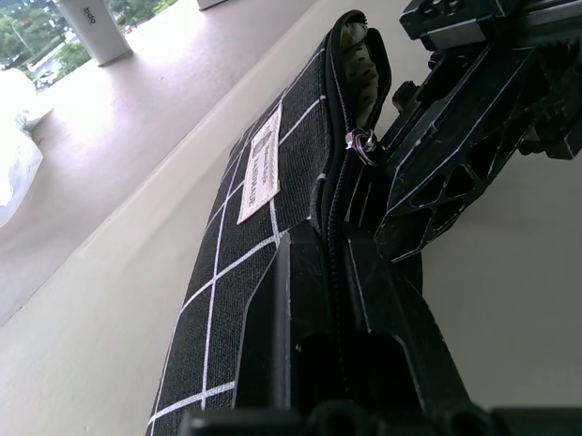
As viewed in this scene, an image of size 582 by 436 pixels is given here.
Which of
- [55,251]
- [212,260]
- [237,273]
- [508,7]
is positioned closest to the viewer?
[508,7]

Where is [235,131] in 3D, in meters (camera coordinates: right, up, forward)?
(-0.044, 0.068, 0.291)

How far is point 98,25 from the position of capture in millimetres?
495

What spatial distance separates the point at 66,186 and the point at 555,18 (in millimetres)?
333

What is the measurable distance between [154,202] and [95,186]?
75mm

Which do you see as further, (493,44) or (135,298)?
(135,298)

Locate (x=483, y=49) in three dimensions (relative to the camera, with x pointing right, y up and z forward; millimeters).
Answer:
(57, 50, 107)

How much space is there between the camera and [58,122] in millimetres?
423

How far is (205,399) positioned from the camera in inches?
4.32

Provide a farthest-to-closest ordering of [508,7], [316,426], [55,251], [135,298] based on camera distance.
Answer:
[55,251]
[135,298]
[508,7]
[316,426]

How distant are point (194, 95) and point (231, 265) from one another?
282mm

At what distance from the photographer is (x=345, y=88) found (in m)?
0.128

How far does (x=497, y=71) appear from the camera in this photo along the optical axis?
0.335 feet

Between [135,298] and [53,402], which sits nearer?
[53,402]

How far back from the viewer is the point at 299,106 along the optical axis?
14.4 cm

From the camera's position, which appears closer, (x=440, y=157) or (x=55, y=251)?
(x=440, y=157)

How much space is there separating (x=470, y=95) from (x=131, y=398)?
17.0 cm

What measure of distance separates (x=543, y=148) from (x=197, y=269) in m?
0.137

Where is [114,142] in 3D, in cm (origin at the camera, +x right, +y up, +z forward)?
(-16.3, 7.1, 34.1)

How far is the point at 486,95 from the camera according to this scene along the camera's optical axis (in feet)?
0.331

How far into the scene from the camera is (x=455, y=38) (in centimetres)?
11.2

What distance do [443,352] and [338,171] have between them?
6.1 centimetres

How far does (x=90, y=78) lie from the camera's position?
515 mm
